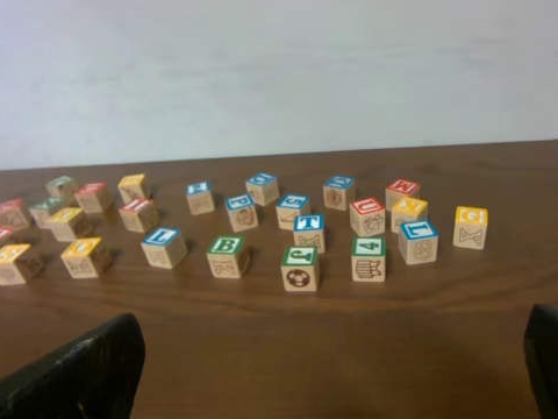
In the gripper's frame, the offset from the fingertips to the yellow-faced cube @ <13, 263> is 316 millimeters left, 136 millimeters down and 244 millimeters forward.
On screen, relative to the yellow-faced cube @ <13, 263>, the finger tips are lower.
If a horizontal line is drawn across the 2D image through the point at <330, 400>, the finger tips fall above it.
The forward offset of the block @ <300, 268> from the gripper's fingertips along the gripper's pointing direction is 211 millimeters.
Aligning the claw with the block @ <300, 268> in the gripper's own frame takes 24 millimeters left and 117 millimeters down.
